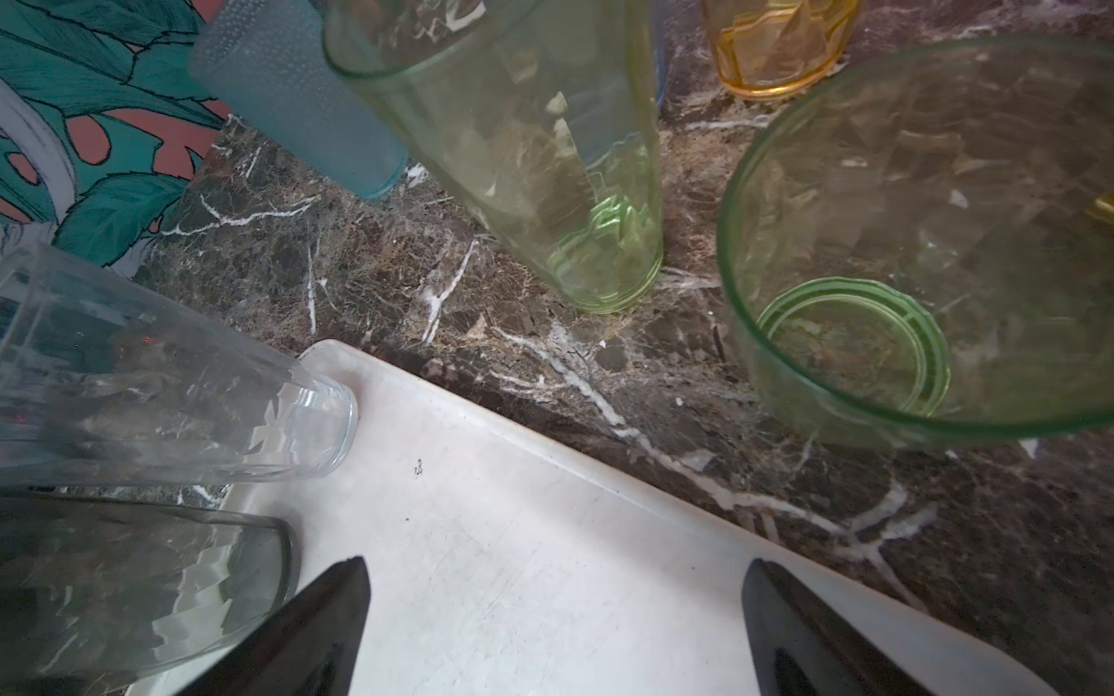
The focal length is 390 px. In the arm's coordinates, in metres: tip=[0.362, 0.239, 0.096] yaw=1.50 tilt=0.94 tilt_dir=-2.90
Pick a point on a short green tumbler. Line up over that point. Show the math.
Short green tumbler: at (914, 242)
Where the gripper would land: (627, 565)
Gap right in the image: about 0.112 m
Gap up in the image: about 0.093 m
Image right, in the arm's axes = (cos(yaw), sin(yaw)) = (cos(1.50), sin(1.50)) = (0.071, 0.997)
Image up, in the arm's axes = (-sin(yaw), cos(yaw)) = (-0.997, 0.071)
Move = gap right * image right + gap up * image up = 0.112 * (0.071, 0.997) + 0.093 * (-0.997, 0.071) = (-0.085, 0.118) m
Target = tip + move = (0.362, 0.239) + (-0.085, 0.118) = (0.277, 0.357) m
Length of the move = sqrt((-0.085)^2 + 0.118^2) = 0.145 m
Lined up to begin with (within 0.02 m)? 0.145 >= 0.02, so no
